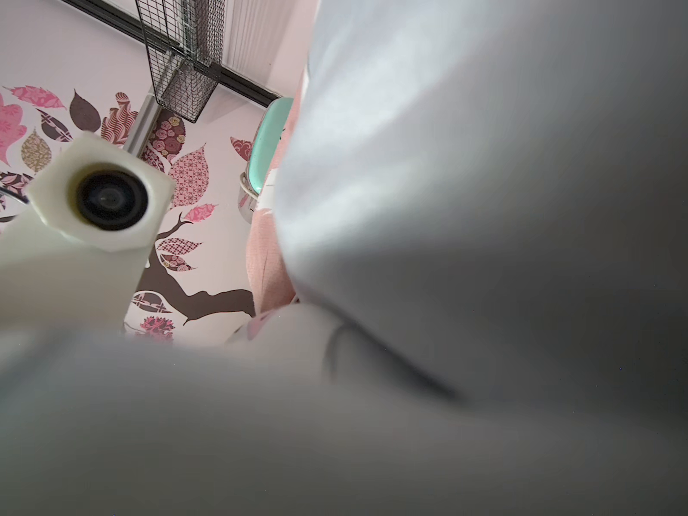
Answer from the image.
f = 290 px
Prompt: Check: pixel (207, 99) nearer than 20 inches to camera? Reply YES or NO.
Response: NO

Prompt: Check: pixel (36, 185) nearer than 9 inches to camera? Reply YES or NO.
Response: YES

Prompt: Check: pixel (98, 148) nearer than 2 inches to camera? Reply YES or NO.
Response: NO

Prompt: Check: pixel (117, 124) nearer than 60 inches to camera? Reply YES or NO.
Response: YES

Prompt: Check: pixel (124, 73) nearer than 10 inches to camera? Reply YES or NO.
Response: NO

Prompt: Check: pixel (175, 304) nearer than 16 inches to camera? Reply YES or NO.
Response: NO

